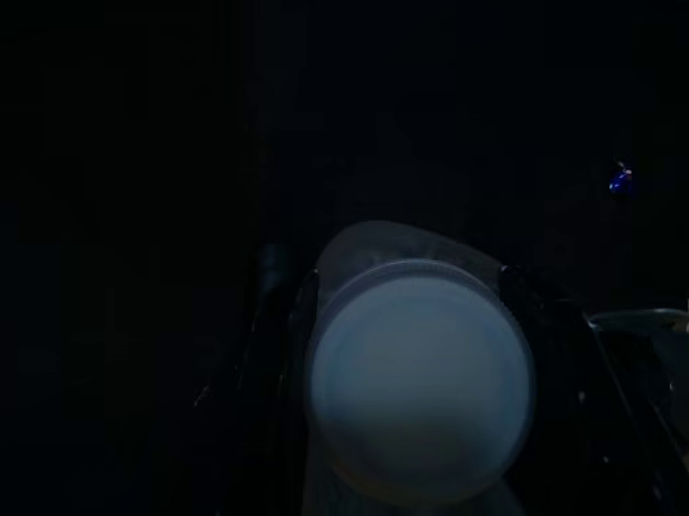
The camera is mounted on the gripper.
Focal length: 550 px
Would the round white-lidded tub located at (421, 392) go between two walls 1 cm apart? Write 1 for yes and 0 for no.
0

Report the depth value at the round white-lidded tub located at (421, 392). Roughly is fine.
3 in, roughly.

